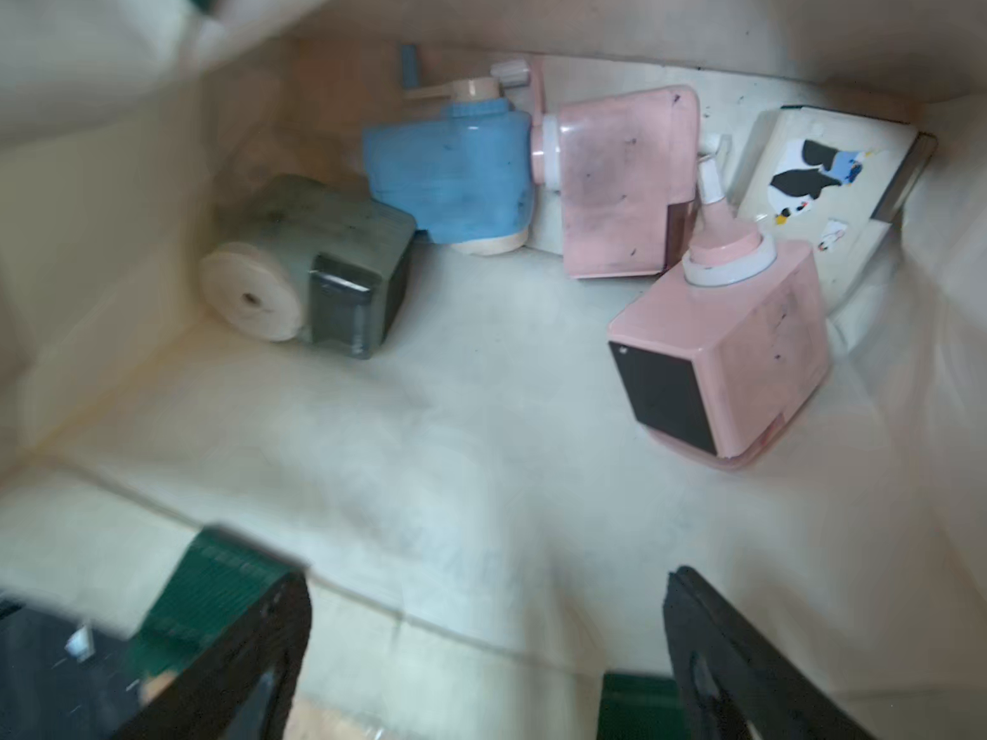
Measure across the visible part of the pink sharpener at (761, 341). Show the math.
Physical size ≈ 7.9 cm
Opposite edges: (655, 282), (824, 376)
Apparent size = √((824 - 655)² + (376 - 282)²) = 193 px
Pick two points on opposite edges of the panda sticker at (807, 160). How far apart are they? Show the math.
Physical size ≈ 2.2 cm
Opposite edges: (795, 140), (824, 188)
Apparent size = √((824 - 795)² + (188 - 140)²) = 56 px
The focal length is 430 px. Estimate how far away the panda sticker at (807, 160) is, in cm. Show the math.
Distance = focal length · physical size / apparent size = 430 · 2.2 / 56 = 16.9 cm
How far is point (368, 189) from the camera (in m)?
0.239
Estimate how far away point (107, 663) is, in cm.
20.7
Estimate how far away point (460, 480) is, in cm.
17.9
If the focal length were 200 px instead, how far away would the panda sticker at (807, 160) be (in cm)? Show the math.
Distance = focal length · physical size / apparent size = 200 · 2.2 / 56 = 7.9 cm
